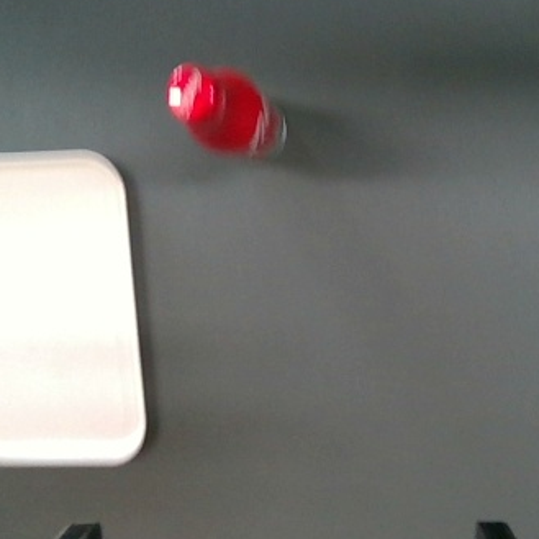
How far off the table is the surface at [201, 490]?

It's 0 millimeters up.

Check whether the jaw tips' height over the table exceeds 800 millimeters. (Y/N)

N

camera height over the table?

The camera is at 513 millimeters.

